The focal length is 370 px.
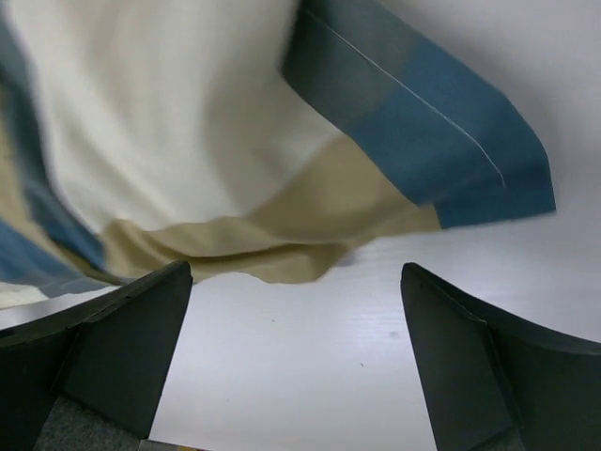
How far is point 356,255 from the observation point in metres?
0.245

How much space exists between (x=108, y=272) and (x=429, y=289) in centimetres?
18.8

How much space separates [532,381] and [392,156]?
12.4 centimetres

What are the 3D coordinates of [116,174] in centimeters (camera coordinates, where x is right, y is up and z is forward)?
(-9.1, 2.3, 17.7)

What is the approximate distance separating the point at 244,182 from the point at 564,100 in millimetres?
157

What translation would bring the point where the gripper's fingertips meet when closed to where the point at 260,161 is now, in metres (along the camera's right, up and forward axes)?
(-0.014, 0.047, 0.018)

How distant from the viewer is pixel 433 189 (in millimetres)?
174

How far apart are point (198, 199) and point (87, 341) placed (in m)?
0.094

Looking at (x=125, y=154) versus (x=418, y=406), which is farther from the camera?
(x=418, y=406)

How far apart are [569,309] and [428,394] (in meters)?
0.126

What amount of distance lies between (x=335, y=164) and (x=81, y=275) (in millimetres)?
184

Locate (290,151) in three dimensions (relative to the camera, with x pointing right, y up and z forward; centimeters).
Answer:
(-0.7, 3.3, 17.0)

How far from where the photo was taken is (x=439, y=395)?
0.106m

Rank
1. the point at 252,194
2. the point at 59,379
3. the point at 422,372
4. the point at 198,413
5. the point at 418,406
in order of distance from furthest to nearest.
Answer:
1. the point at 198,413
2. the point at 418,406
3. the point at 252,194
4. the point at 422,372
5. the point at 59,379

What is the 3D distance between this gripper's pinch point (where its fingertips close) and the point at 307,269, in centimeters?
8.0

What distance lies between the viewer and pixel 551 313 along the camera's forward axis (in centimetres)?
19.5

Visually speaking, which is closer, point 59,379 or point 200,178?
point 59,379

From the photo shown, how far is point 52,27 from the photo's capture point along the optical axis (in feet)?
0.556

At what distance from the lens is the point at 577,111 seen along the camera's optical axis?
0.561 ft

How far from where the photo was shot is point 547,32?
0.556ft

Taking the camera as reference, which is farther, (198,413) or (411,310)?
(198,413)

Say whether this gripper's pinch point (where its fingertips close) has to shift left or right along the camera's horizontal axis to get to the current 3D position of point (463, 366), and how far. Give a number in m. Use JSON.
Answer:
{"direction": "right", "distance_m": 0.045}

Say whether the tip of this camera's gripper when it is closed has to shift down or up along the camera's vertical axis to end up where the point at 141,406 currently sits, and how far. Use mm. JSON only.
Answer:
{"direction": "down", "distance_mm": 34}

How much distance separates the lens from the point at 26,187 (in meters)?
0.210

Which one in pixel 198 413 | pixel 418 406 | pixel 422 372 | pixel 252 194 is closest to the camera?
pixel 422 372

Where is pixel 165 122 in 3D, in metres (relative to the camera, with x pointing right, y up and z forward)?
(-0.060, 0.043, 0.158)

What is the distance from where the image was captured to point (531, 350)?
0.210 feet
